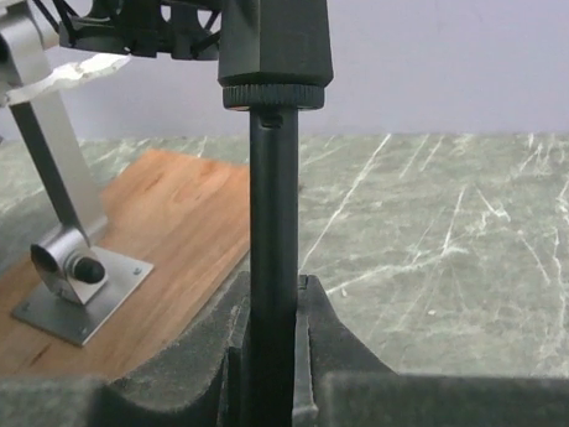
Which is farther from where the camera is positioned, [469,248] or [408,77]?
[408,77]

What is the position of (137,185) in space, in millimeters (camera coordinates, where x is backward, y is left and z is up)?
(-638, 172, 33)

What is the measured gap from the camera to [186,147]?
708 mm

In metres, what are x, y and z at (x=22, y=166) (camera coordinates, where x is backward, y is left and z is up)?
(-0.745, 0.359, 0.064)

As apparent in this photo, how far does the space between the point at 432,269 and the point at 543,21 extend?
278 millimetres

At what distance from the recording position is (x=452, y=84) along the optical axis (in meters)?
0.595

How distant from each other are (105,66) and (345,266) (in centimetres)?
26.5

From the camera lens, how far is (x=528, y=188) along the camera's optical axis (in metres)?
0.534

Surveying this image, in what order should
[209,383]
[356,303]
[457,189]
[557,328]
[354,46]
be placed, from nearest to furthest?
[209,383] → [557,328] → [356,303] → [457,189] → [354,46]

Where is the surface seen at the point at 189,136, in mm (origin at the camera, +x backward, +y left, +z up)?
(-729, 127, 103)

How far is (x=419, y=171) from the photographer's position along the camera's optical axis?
23.09 inches

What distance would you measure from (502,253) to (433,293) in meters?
0.079

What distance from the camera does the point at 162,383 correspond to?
0.075m

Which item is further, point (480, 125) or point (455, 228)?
point (480, 125)

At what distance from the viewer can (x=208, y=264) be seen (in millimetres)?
515

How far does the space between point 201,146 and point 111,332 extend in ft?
0.991

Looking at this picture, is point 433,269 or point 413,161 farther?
point 413,161

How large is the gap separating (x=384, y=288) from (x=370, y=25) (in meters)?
0.290

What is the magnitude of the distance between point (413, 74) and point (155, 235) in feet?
1.094

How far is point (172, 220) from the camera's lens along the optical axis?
57.3cm

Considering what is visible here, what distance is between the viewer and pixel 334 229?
53.6 cm

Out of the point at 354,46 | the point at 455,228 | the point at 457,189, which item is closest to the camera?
the point at 455,228

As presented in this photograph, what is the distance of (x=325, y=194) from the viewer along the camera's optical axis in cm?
58.1
